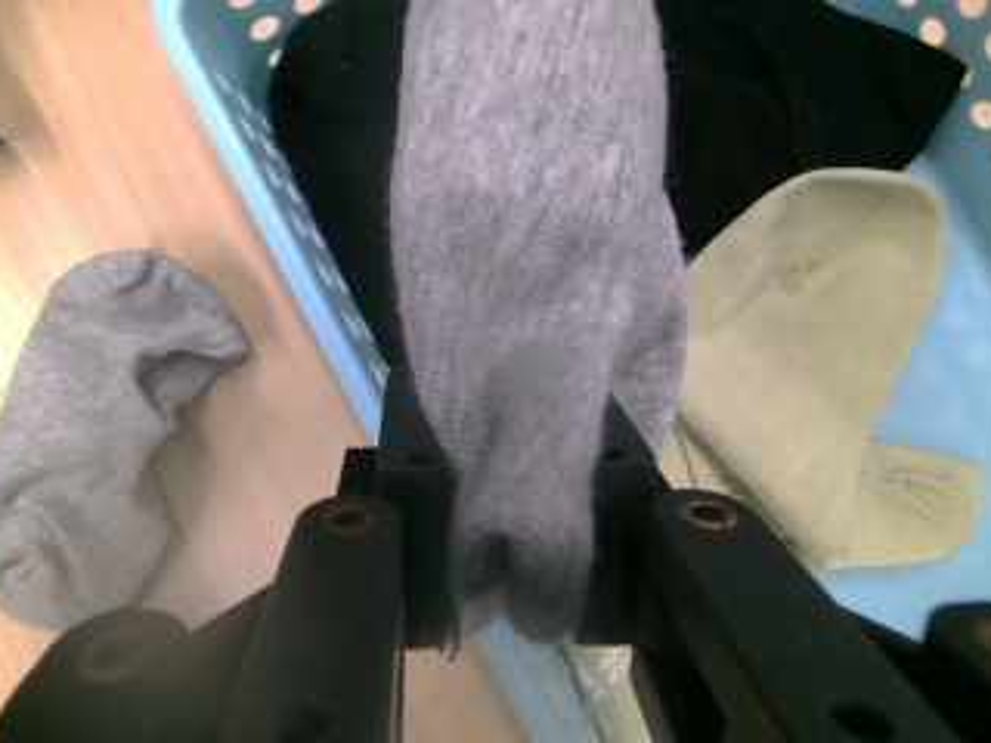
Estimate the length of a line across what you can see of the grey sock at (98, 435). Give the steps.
Real span ≈ 14.2 cm
Endpoints: (20, 618), (173, 262)
Span in the image = √((173 − 20)² + (618 − 262)²) = 387 px
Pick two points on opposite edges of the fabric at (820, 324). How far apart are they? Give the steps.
Real span ≈ 12.2 cm
Endpoints: (820, 171), (820, 564)
Span in the image = 564 − 171 = 393 px
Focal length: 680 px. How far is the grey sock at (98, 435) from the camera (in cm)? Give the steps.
Distance = focal length × real span ÷ span in the image = 680 × 14.2 ÷ 387 = 25.0 cm
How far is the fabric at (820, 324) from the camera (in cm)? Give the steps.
Distance = focal length × real span ÷ span in the image = 680 × 12.2 ÷ 393 = 21.1 cm
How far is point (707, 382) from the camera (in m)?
0.21
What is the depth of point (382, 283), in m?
0.20
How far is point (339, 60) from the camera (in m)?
0.20
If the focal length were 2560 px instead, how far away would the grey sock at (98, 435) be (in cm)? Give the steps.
Distance = focal length × real span ÷ span in the image = 2560 × 14.2 ÷ 387 = 93.9 cm
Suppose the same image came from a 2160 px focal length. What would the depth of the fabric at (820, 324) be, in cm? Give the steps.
Distance = focal length × real span ÷ span in the image = 2160 × 12.2 ÷ 393 = 67.1 cm
